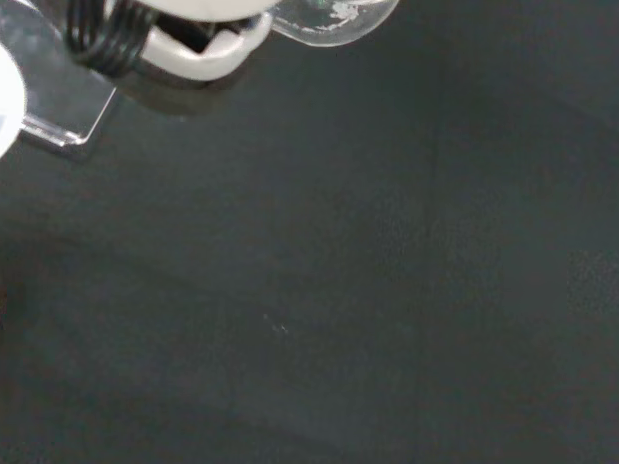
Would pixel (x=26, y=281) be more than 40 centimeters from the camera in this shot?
No
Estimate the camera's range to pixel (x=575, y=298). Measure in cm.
Maybe 50.3 centimeters.
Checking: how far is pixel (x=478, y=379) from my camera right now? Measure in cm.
The camera is 42.2 centimeters from pixel (x=478, y=379).
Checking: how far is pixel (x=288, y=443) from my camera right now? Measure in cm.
About 34.4 centimeters.
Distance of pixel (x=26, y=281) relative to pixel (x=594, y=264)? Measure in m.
Estimated: 0.448 meters.
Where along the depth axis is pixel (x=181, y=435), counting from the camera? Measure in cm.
Somewhere near 32.2 centimeters.
